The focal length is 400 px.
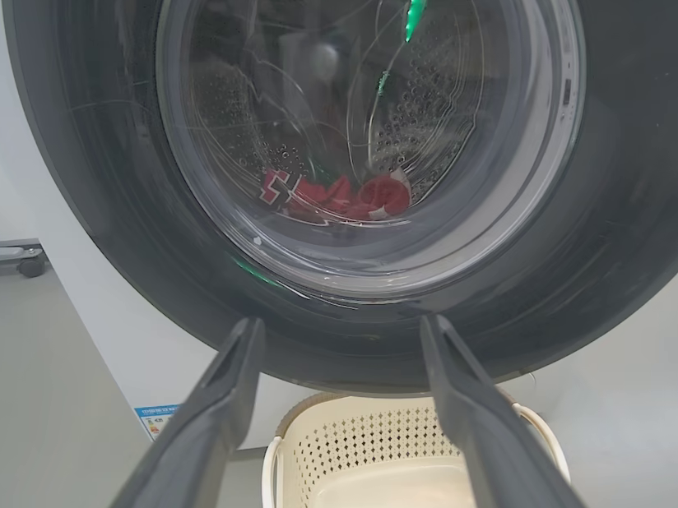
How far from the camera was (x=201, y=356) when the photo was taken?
17.23 inches

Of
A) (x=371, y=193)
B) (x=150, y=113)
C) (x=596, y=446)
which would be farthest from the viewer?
(x=596, y=446)

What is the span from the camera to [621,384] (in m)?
0.672

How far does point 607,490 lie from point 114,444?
662 millimetres

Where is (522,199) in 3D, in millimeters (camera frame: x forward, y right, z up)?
(349, 159, 47)

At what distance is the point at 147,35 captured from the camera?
0.282m

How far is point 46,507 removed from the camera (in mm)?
425

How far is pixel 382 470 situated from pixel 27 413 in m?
0.489

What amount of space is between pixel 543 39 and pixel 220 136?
0.269m

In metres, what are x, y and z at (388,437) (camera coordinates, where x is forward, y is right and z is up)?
(0.493, 0.064, -0.234)

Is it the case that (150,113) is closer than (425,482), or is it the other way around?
(150,113)

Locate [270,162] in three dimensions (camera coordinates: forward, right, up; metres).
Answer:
(0.390, -0.065, 0.087)

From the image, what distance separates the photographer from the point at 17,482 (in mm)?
442

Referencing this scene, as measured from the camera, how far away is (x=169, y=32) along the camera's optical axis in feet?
0.951

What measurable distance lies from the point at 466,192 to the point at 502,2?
152mm

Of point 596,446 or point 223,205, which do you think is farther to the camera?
point 596,446

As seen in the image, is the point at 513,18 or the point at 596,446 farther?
the point at 596,446

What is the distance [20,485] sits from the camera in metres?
0.441

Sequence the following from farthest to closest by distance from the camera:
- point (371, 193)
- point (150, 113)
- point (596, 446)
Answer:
1. point (596, 446)
2. point (371, 193)
3. point (150, 113)

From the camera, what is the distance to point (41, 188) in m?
0.326

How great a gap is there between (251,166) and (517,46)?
0.808 ft

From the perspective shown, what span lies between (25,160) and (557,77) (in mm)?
421

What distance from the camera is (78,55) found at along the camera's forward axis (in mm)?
242
